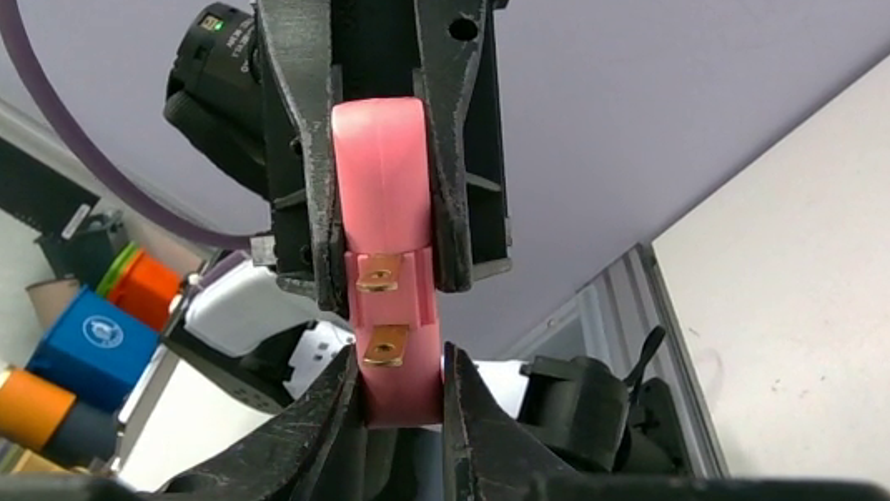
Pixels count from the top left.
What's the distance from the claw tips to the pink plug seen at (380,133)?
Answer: 5.3 cm.
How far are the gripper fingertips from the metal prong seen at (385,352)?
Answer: 2.1 cm.
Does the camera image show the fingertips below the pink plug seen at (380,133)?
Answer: Yes.
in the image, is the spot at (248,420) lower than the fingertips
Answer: Yes.
